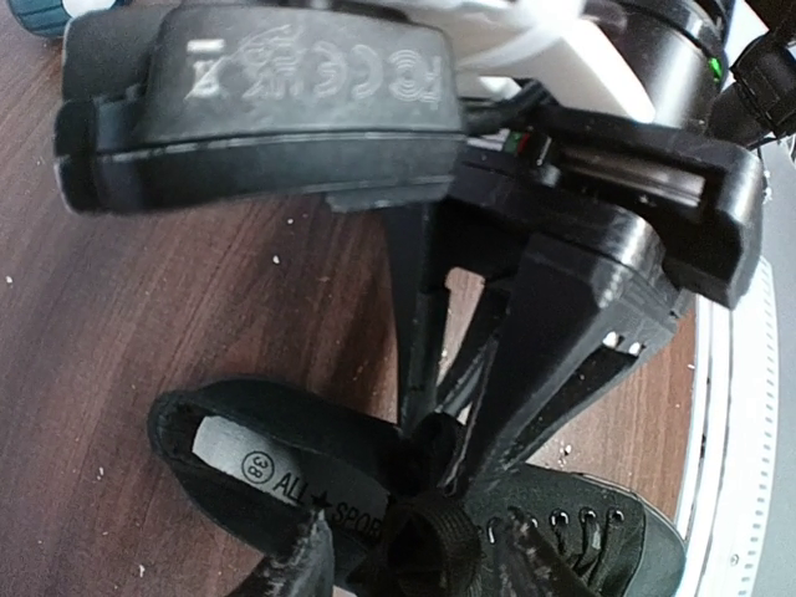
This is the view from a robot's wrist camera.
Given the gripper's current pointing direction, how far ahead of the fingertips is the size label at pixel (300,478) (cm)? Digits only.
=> 4.0
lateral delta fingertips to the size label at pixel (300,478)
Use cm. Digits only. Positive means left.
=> 4.1
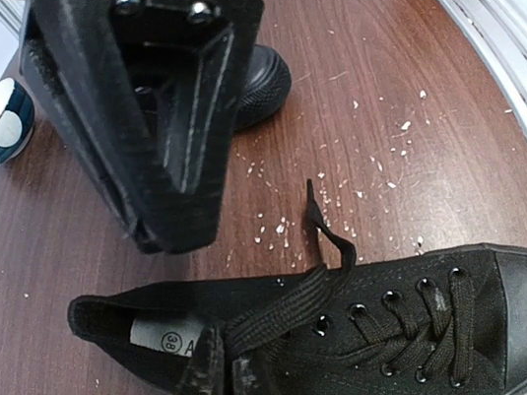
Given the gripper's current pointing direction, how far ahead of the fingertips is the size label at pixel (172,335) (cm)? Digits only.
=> 5.3
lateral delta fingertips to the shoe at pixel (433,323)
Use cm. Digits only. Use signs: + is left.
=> -8.4
